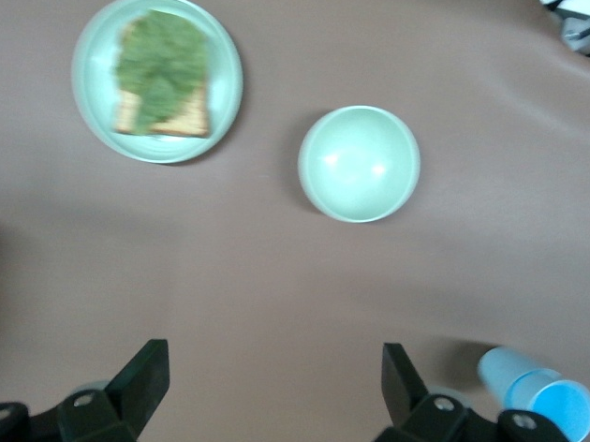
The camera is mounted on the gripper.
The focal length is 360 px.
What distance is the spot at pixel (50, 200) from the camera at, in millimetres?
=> roughly 486 millimetres
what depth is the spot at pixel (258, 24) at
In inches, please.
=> roughly 18.0 inches
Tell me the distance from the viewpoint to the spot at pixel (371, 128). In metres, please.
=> roughly 0.444 metres
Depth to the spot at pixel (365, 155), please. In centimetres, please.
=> roughly 46.1 centimetres
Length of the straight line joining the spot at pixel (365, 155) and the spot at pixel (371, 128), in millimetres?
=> roughly 35 millimetres
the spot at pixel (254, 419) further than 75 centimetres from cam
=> no
